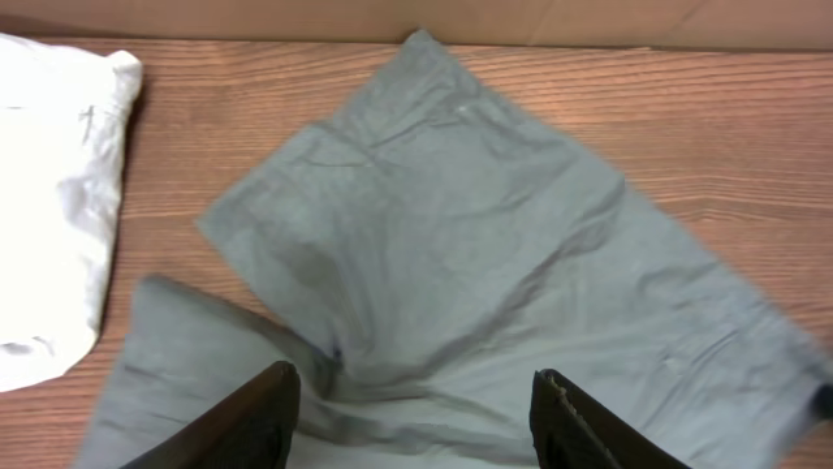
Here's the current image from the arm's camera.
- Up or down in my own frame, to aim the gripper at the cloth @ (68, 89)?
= up
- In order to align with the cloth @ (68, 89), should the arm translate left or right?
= left
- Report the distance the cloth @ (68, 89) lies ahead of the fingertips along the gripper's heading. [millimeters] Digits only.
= 250
